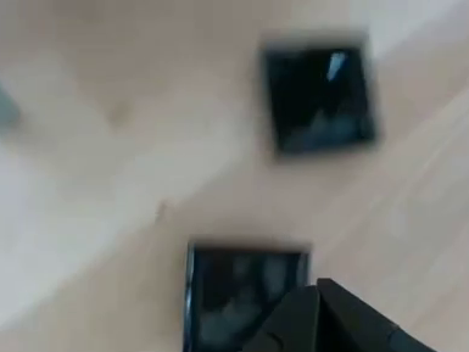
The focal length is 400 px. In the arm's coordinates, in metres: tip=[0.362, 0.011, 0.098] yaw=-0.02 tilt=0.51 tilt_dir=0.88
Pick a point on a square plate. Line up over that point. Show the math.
Square plate: pixel (235, 299)
Where the gripper would land: (236, 269)
Error right in the image ≈ -0.001 m
Error up in the image ≈ -0.015 m
Image right, in the arm's axes = (cos(yaw), sin(yaw)) = (cos(-0.02), sin(-0.02)) = (1.000, -0.020)
Image up, in the arm's axes = (-sin(yaw), cos(yaw)) = (0.020, 1.000)
Move = error right × image right + error up × image up = -0.001 × (1.000, -0.020) + (-0.015) × (0.020, 1.000) = (-0.001, -0.015) m
Goal = tip + move = (0.362, 0.011) + (-0.001, -0.015) = (0.361, -0.004) m
Distance to move = √((-0.001)² + (-0.015)²) = 0.015 m
Lined up to begin with (within 0.02 m)? 0.015 < 0.02, so yes
